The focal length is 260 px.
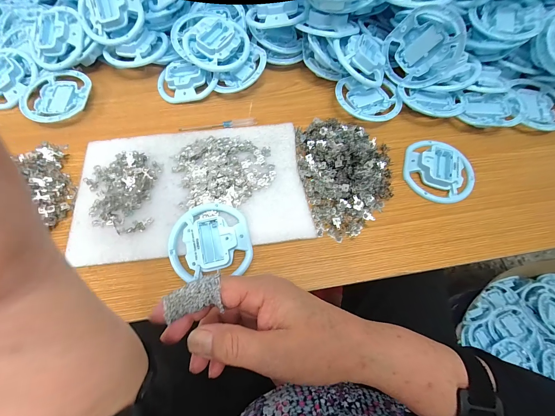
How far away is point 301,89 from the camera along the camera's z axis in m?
0.451

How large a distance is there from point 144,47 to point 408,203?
1.565ft

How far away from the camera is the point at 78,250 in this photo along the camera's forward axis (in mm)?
315

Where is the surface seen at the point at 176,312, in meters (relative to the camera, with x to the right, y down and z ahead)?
(-0.070, 0.073, 0.181)

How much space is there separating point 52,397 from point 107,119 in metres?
0.425

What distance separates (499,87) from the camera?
1.371ft

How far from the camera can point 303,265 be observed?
331mm

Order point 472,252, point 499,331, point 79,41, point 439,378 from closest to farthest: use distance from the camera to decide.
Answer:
point 439,378 < point 472,252 < point 79,41 < point 499,331

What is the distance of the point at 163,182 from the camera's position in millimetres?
359

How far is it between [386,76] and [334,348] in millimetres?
429

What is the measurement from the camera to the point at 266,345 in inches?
6.52

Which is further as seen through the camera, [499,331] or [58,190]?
[499,331]

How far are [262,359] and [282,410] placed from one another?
21.7cm

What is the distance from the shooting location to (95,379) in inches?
4.44

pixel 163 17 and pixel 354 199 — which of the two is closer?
pixel 354 199

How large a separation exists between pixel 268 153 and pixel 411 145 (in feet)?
0.737

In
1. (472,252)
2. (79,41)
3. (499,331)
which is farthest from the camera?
(499,331)

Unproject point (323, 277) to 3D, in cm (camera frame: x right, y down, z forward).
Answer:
(5.6, 8.6, 32.7)

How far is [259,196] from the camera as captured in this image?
0.352 meters

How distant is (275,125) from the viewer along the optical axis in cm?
40.4

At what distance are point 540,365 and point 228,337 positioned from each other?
35.24 inches

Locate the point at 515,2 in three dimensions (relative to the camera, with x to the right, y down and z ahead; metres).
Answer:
(0.385, -0.332, 0.433)
